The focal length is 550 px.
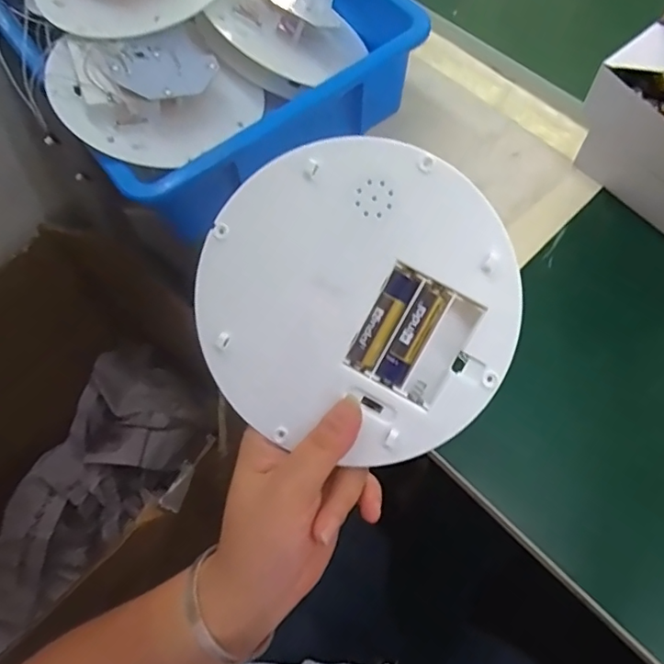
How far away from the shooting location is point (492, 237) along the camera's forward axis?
24.1 cm

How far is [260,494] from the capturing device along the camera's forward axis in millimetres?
257

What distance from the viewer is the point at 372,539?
1.973 ft

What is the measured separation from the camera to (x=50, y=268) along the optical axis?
0.617 m

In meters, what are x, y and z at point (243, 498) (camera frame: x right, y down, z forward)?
(-0.041, 0.078, 0.264)

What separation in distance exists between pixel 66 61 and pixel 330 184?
26.2 centimetres

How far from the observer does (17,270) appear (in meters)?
0.614

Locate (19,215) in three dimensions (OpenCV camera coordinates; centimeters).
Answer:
(-47.6, -18.0, 84.9)

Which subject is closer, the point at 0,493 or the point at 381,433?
the point at 381,433

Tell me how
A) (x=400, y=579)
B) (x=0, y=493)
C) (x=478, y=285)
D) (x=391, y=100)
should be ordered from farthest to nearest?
(x=0, y=493)
(x=400, y=579)
(x=391, y=100)
(x=478, y=285)

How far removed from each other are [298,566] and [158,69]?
1.109 ft

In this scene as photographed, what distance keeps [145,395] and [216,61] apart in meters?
0.636

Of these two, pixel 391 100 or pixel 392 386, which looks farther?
pixel 391 100

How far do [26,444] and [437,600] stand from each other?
541 millimetres

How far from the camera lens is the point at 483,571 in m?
0.563

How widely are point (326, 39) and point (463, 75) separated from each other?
146 millimetres

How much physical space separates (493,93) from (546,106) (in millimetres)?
51

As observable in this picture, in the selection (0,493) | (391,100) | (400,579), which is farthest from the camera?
(0,493)

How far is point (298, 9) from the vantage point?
41.6 centimetres

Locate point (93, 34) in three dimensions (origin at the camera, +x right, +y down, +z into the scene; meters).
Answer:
(-0.166, -0.208, 0.380)

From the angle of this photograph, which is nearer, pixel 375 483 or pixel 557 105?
pixel 375 483

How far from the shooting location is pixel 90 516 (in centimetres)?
89.1

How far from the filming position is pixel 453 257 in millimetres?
247
